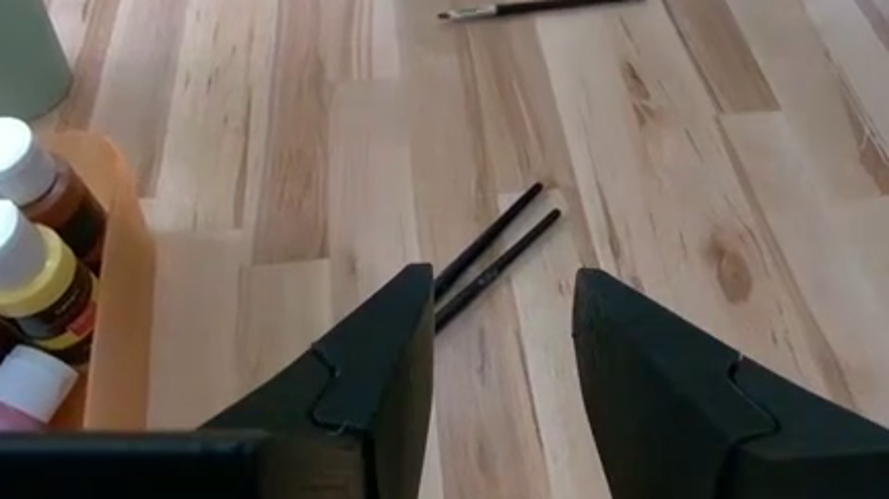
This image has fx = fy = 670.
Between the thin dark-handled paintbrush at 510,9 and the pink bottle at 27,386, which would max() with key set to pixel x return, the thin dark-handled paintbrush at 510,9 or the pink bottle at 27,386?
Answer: the thin dark-handled paintbrush
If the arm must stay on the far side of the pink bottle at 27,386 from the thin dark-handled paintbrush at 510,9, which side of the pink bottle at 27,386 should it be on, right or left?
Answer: left
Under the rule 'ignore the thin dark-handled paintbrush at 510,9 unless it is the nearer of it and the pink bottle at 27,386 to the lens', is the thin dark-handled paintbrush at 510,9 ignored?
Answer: yes
